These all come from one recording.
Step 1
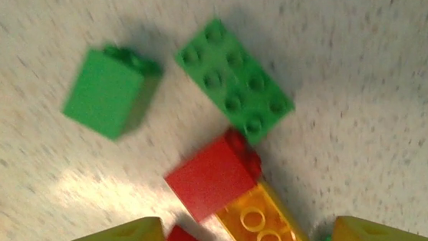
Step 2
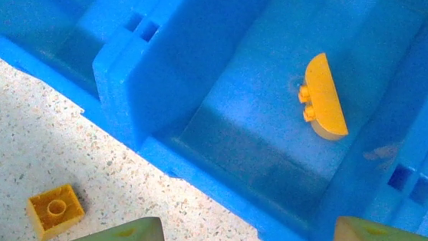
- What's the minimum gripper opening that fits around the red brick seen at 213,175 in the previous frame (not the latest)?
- It measures about 31 millimeters.
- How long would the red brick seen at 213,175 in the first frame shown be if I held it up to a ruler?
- Estimated 46 millimeters.
